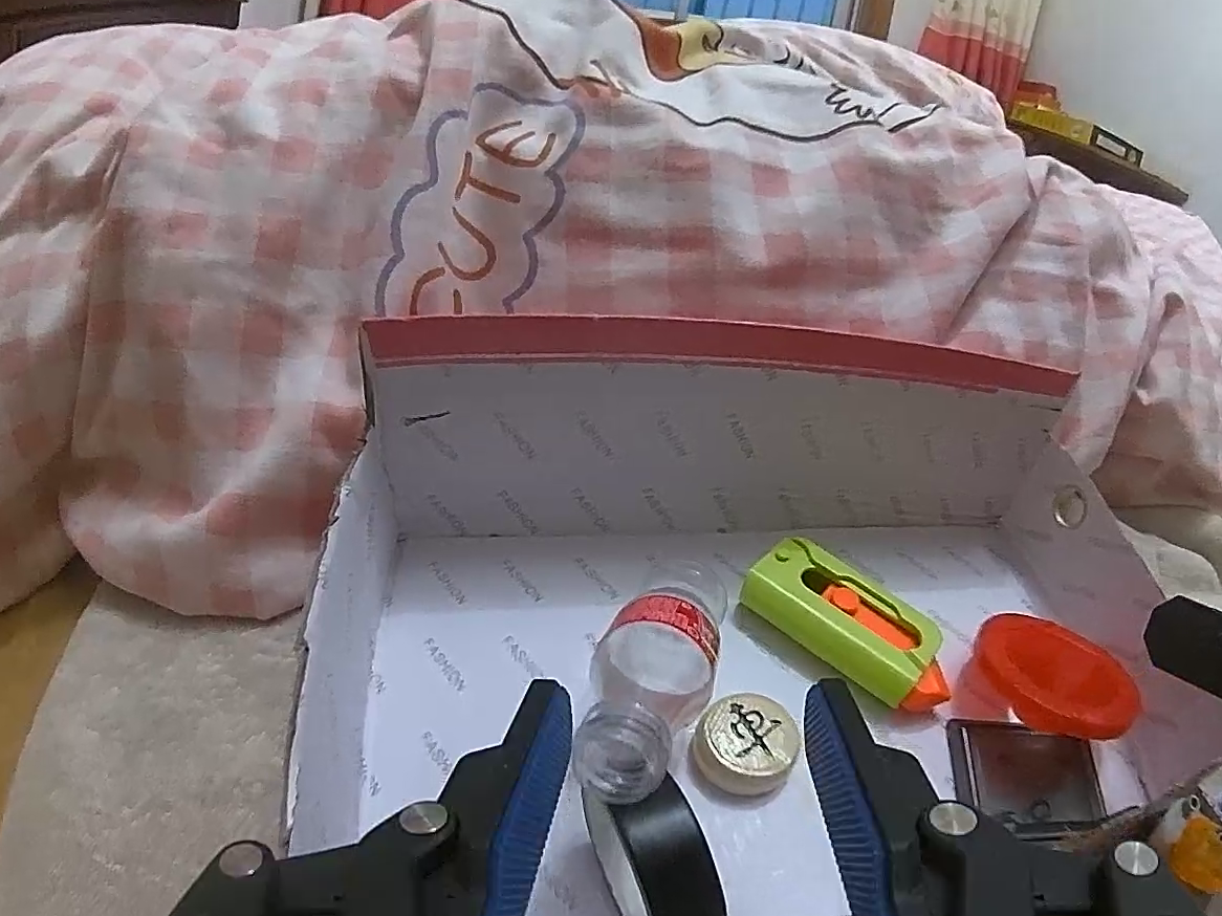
(1) Tell me how long the green case is, end to end.
Solution: 6.8 cm
(2) ok so the green case and the black tape roll, which one is further away from the camera in this shot
Solution: the green case
